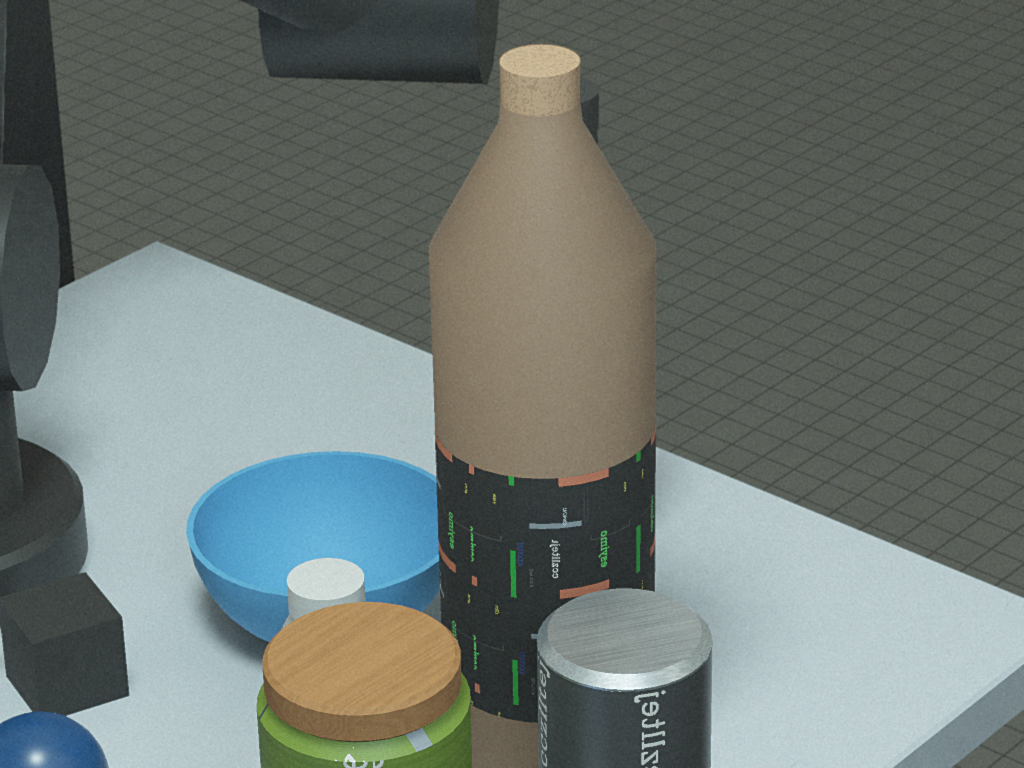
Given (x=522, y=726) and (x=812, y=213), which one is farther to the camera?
(x=812, y=213)

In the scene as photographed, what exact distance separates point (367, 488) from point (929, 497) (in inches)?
67.91

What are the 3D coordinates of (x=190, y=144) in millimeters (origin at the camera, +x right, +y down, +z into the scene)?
(-380, -283, 3871)

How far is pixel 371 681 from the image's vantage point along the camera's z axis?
1.174 m

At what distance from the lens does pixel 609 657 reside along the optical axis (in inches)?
47.88

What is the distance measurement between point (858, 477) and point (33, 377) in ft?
6.008

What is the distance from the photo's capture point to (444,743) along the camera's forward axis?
3.867 feet

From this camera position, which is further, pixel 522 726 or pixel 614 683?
pixel 522 726

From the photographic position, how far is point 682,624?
48.60 inches

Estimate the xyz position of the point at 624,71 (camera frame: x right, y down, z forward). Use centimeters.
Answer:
(13.8, -38.4, 403.2)

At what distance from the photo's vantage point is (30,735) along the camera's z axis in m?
1.292

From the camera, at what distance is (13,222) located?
1394 mm

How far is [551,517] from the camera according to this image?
127.4 cm

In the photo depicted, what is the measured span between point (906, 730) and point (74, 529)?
1.264ft

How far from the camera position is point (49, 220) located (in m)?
1.455

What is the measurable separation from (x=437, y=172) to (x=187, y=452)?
2220mm
